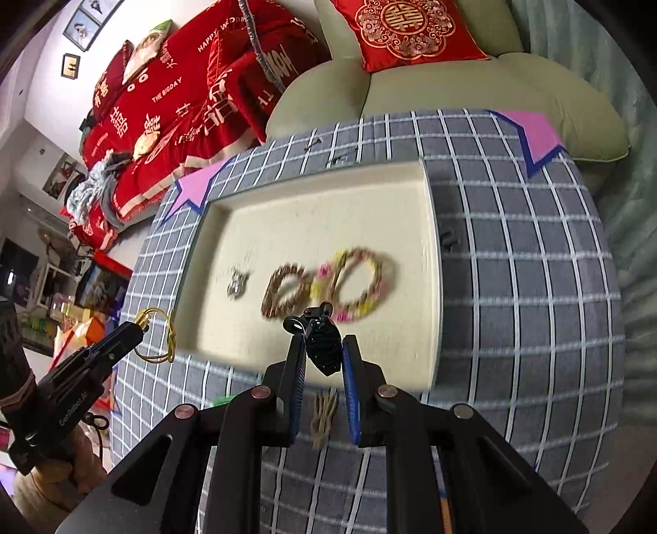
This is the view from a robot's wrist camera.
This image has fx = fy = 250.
Prompt: I need to know: is the spot at pixel x=140, y=202 over 300 centimetres from the camera?
Response: No.

Prompt: For this image, determine the depth of the spot at pixel x=285, y=291. A rough figure will do. Write numbers in words.
Response: Twenty-six centimetres.

Prompt: In the actual world, the spot at pixel x=235, y=86 is how far from the spot at pixel x=281, y=176? A rough figure will do. Write numbers in words.
Response: Fifty-four centimetres.

Prompt: With the spot at pixel x=442, y=179 as zero, what's the depth of the spot at pixel x=157, y=347? A rough figure will do. Write numbers in words.
Response: Nine centimetres.

Prompt: How far does the camera sit from the spot at pixel x=281, y=176? A rough figure will do. Write numbers in words.
Response: Thirty-three centimetres.

Prompt: From where this photo was taken, how far away is the spot at pixel x=235, y=86? A rough figure will do. Write numbers in words.
Response: Fifty-seven centimetres.

Prompt: How far into the scene is the spot at pixel x=234, y=144, counting from the camera? A rough figure will do. Write numbers in words.
Response: Seventy-seven centimetres.

